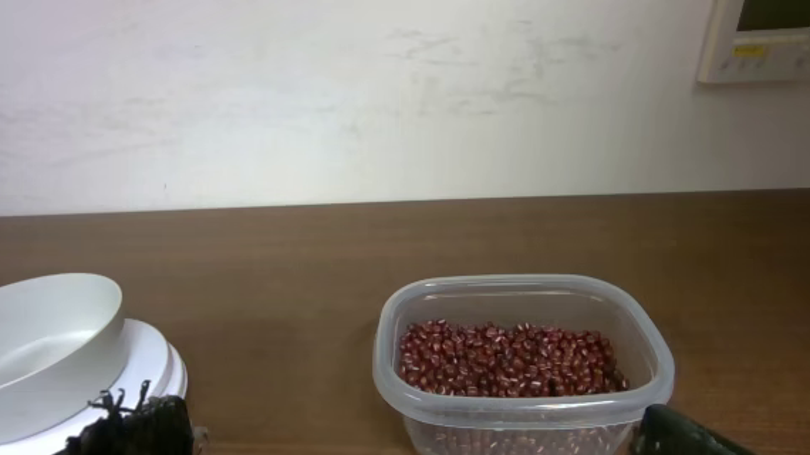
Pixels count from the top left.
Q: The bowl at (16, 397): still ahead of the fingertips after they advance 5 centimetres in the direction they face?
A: Yes
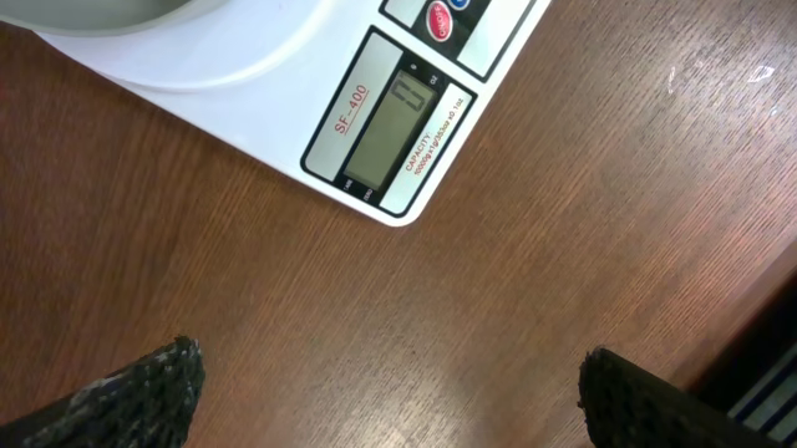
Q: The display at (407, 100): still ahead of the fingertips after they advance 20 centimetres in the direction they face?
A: No
